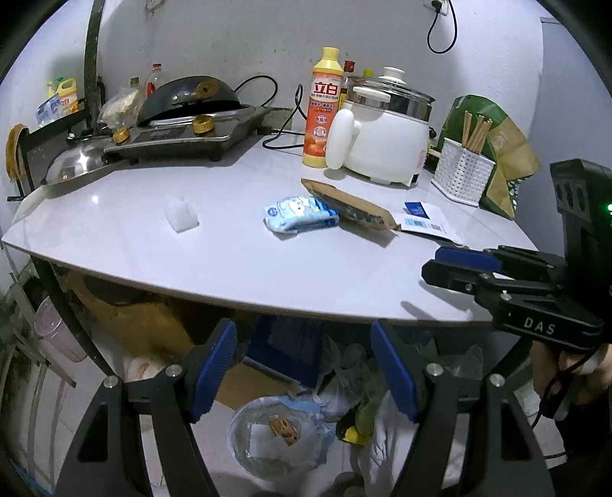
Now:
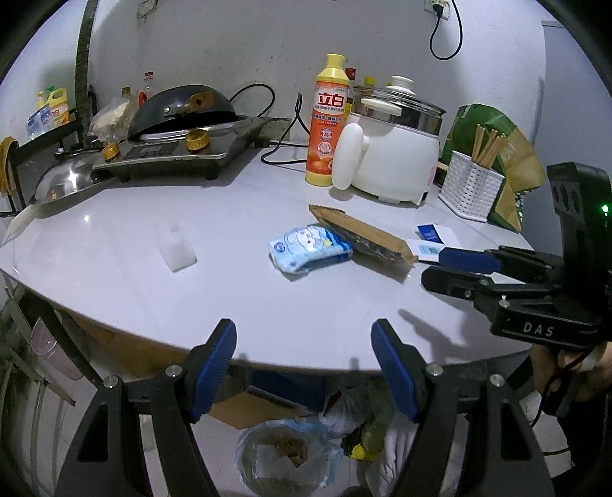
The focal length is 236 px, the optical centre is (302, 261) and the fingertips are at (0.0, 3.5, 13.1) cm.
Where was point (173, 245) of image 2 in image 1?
[178, 208]
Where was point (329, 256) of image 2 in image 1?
[317, 220]
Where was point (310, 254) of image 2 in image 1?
[299, 217]
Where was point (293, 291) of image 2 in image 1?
[282, 250]
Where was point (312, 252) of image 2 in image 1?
[301, 216]
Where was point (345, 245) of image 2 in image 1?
[331, 211]
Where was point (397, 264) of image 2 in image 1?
[380, 231]
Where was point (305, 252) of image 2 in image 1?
[295, 216]
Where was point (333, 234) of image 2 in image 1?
[322, 202]
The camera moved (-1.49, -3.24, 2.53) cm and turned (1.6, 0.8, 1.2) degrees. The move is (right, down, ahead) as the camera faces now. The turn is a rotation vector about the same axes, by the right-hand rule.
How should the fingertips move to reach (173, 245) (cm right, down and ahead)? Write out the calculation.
In image 1: (178, 208)
Lens distortion: too large to triangulate
Depth ≈ 20.5 cm
Right of the camera ≈ -12.6 cm
Down from the camera ≈ -1.5 cm
From the fingertips = (right, down, depth) − fingertips = (-12.6, -1.5, 20.5) − (0.0, 3.5, 13.1) = (-12.6, -5.0, 7.4) cm
Between the fingers? no
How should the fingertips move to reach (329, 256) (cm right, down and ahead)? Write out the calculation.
In image 1: (317, 220)
Lens distortion: small
Corrected for the turn = (317, 220) rotated by (-1.6, -0.8, -1.2) degrees = (313, 227)
Parallax in y = 227 − 256 = -29 px
Pixels from centre = 227 − 261 = -34 px
Depth = (focal length × move down − pixels from centre × move ahead) / parallax = (236 × (-3.24) − (-34) × 2.53) / (-29) = (-764.64 − (-86.02)) / (-29) = -678.62 / (-29) = 23.4 cm
Right of the camera = (x − centre x) × depth / focal length = (329 − 302) × 23.4 / 236 = 2.7 cm
Down from the camera = (y − centre y) × depth / focal length = (256 − 261) × 23.4 / 236 = -0.5 cm
From the fingertips = (right, down, depth) − fingertips = (2.7, -0.5, 23.4) − (0.0, 3.5, 13.1) = (2.7, -4.0, 10.3) cm
Between the fingers? no
